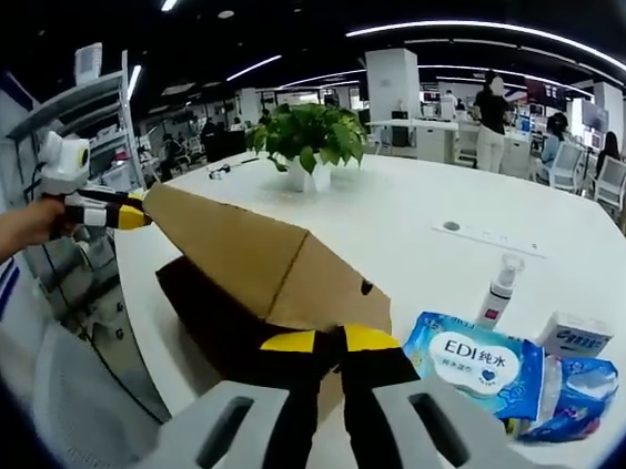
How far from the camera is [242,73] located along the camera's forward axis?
4.790 meters

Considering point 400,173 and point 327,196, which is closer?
point 327,196

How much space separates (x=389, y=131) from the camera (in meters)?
4.010

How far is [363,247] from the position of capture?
1.469 ft

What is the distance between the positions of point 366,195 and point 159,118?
6564 mm

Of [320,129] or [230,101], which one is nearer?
[320,129]

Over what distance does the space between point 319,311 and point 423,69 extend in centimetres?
716.8

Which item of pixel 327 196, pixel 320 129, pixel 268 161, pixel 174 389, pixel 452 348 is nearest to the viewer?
pixel 452 348

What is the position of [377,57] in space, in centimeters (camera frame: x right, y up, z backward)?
(145.8, 418.2, -418.4)

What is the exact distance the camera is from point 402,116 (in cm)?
448.9

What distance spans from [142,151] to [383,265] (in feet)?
20.548

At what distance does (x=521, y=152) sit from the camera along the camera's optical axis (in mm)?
1742

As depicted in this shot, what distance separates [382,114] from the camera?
484.1 cm

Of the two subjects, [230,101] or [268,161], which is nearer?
[268,161]

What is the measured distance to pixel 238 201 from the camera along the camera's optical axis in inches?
30.36

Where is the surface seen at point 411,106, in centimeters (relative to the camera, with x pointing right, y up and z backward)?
(220.9, 291.5, -442.3)

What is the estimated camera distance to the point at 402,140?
4167 mm

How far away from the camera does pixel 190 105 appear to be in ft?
16.577

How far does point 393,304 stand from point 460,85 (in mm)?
6834

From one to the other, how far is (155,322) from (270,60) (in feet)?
19.099

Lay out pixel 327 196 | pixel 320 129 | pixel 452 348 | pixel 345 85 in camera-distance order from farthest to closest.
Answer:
pixel 345 85 > pixel 327 196 > pixel 320 129 > pixel 452 348

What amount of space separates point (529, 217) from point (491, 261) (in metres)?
0.285

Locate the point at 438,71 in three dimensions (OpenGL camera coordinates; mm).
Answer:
(3350, 4425, -4506)
